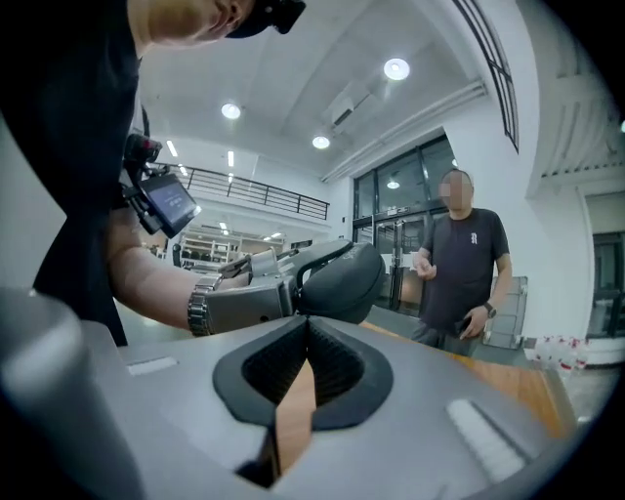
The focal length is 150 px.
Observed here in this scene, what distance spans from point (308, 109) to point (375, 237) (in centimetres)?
383.6

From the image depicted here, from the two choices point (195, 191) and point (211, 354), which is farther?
point (195, 191)

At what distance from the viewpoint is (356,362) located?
55 millimetres

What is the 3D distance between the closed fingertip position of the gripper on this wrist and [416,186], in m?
3.979

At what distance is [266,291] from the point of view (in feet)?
0.336

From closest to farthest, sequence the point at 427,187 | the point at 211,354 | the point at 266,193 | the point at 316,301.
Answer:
the point at 211,354 < the point at 316,301 < the point at 427,187 < the point at 266,193

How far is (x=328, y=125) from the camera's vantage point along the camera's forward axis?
3339mm

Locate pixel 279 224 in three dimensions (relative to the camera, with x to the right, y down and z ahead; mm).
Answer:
(-931, -617, 4385)

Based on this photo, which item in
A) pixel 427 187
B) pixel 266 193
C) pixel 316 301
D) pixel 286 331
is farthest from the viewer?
pixel 266 193

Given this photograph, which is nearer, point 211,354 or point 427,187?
point 211,354

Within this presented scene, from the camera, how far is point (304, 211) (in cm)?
470.2

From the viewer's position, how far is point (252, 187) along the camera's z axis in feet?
12.959

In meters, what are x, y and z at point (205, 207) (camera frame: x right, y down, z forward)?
(-2.807, -0.988, 3.393)

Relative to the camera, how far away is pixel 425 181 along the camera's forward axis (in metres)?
2.653

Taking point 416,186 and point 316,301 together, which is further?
point 416,186

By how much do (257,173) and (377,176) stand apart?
3.598 metres

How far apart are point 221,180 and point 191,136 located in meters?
1.648

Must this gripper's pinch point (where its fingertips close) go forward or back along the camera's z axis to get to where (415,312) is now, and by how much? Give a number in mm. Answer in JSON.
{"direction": "forward", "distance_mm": 2494}

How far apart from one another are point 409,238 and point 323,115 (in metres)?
3.721

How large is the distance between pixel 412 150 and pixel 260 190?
4306 millimetres

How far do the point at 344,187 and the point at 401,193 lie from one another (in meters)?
1.953

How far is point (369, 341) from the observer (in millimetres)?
66

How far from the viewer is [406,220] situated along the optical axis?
3063mm

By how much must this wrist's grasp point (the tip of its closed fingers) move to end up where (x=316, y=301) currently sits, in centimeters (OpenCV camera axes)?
(1.3, -0.2, 1.9)

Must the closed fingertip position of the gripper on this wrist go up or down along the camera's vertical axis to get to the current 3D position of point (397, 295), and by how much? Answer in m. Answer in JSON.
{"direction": "down", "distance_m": 1.140}

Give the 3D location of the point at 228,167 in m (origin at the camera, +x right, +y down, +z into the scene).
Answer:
(-2.465, -2.304, 3.773)

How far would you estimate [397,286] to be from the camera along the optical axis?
3.079m
